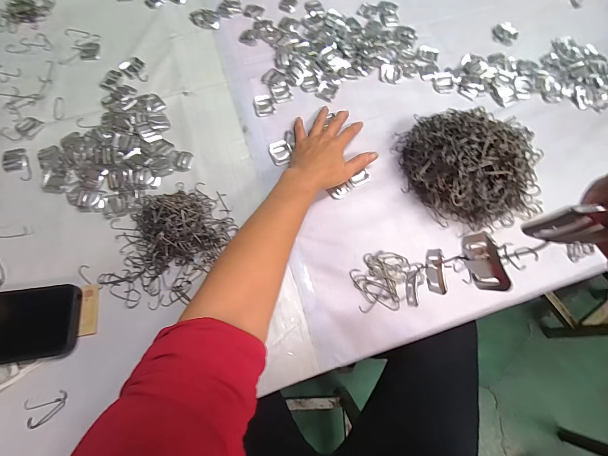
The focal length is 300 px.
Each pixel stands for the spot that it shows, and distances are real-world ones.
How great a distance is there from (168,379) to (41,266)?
345 mm

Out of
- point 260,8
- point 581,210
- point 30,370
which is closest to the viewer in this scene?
point 581,210

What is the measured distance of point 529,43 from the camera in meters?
0.546

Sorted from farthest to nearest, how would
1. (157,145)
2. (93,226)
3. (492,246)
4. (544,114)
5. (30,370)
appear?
(544,114), (157,145), (93,226), (30,370), (492,246)

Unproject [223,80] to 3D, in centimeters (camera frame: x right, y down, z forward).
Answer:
(-13.5, -24.7, 49.5)

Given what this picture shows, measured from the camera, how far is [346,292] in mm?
381

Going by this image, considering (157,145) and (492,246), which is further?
(157,145)

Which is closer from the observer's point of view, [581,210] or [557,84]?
[581,210]

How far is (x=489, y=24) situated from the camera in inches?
22.04

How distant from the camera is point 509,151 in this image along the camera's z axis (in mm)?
359

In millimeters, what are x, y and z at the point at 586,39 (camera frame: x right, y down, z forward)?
(519, -346, 547)

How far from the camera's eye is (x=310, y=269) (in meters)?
0.389

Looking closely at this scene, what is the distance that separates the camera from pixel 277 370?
0.350 m

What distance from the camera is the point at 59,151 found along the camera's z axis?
1.434 feet

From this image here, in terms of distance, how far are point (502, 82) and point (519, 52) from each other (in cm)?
9.3

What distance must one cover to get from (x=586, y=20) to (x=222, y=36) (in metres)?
0.683

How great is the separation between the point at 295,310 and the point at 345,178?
18.8 cm

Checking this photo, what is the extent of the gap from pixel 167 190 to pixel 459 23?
1.979ft

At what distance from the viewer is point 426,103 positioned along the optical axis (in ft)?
1.629

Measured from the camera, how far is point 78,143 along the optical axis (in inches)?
17.16

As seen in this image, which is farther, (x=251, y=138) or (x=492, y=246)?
(x=251, y=138)

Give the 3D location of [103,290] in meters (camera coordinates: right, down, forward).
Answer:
(-0.253, 0.079, 0.372)
